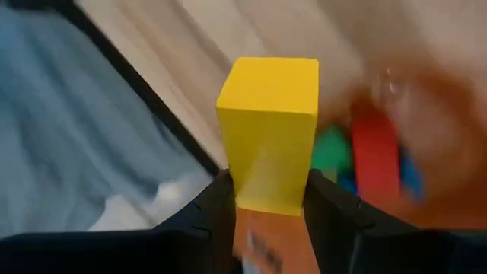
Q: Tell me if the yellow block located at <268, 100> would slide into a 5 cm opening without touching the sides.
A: yes
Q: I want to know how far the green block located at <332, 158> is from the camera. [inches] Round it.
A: about 8 in
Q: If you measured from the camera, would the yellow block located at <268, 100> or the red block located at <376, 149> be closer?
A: the yellow block
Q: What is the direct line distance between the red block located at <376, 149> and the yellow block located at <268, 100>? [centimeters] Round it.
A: about 14 cm
